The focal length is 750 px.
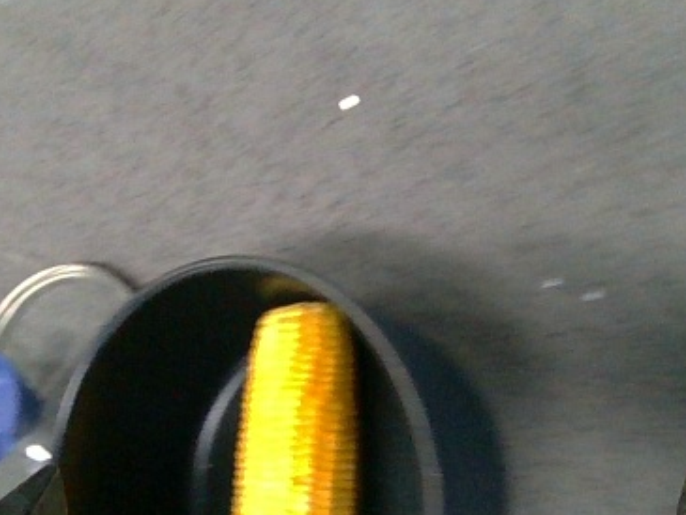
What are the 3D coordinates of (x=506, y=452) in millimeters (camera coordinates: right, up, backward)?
(61, -73, -280)

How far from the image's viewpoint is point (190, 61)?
41.0 cm

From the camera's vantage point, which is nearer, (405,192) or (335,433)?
(335,433)

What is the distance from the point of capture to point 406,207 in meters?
0.325

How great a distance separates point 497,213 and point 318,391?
0.101m

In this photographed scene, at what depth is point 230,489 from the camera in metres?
0.331

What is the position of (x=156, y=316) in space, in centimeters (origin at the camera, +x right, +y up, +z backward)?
(-7.5, -2.4, -29.6)

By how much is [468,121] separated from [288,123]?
92 mm

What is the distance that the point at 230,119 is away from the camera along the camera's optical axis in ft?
1.269

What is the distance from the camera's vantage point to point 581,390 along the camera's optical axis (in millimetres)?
273

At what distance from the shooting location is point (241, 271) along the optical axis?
260mm

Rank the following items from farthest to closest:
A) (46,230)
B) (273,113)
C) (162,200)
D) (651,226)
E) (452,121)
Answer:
(46,230) > (162,200) > (273,113) > (452,121) > (651,226)

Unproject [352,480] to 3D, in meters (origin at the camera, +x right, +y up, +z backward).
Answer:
(0.004, -0.086, -0.283)

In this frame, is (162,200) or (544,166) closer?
(544,166)

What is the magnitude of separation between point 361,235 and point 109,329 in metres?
0.115

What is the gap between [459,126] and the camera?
1.052 ft

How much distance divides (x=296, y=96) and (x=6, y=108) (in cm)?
23.7

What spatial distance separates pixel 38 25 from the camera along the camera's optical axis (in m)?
0.491

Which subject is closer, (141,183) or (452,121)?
(452,121)

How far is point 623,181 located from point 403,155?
0.092 metres

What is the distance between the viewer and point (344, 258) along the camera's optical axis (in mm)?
334

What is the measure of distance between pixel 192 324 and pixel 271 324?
0.134 ft

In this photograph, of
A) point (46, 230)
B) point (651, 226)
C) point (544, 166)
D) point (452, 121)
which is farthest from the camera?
point (46, 230)
